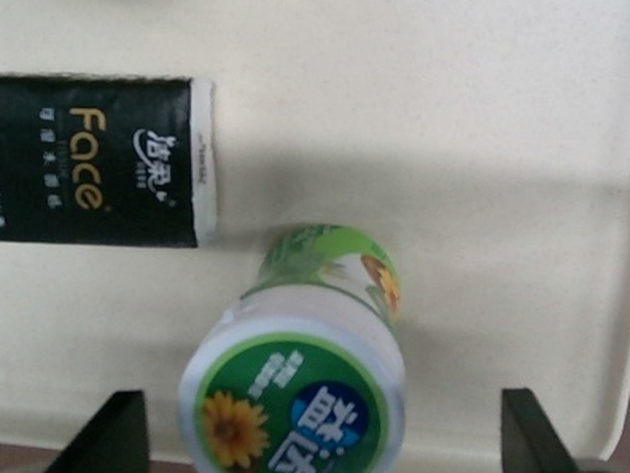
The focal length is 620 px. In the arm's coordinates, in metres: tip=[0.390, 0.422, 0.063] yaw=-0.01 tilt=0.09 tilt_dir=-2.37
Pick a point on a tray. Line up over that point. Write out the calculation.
Tray: at (519, 56)
Going straight down, the gripper lands at: (329, 396)
Gap right in the picture ~ 0.057 m
Gap up in the picture ~ 0.084 m
Picture right, in the arm's axes = (cos(yaw), sin(yaw)) = (cos(-0.01), sin(-0.01)) = (1.000, -0.010)
Picture up, in the arm's axes = (-sin(yaw), cos(yaw)) = (0.010, 1.000)
Move = gap right * picture right + gap up * picture up = 0.057 * (1.000, -0.010) + 0.084 * (0.010, 1.000) = (0.058, 0.083) m
Goal = tip + move = (0.390, 0.422) + (0.058, 0.083) = (0.448, 0.505) m
Distance to move = sqrt(0.058**2 + 0.083**2) = 0.101 m
Lined up to begin with (within 0.02 m)? 0.101 >= 0.02, so no
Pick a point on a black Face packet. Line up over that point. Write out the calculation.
Black Face packet: at (86, 179)
Going straight down, the gripper lands at: (329, 396)
Gap right in the picture ~ -0.079 m
Gap up in the picture ~ 0.048 m
Picture right, in the arm's axes = (cos(yaw), sin(yaw)) = (cos(-0.01), sin(-0.01)) = (1.000, -0.010)
Picture up, in the arm's axes = (-sin(yaw), cos(yaw)) = (0.010, 1.000)
Move = gap right * picture right + gap up * picture up = -0.079 * (1.000, -0.010) + 0.048 * (0.010, 1.000) = (-0.079, 0.049) m
Goal = tip + move = (0.390, 0.422) + (-0.079, 0.049) = (0.311, 0.471) m
Distance to move = sqrt((-0.079)**2 + 0.049**2) = 0.093 m
Lined up to begin with (within 0.02 m)? 0.093 >= 0.02, so no
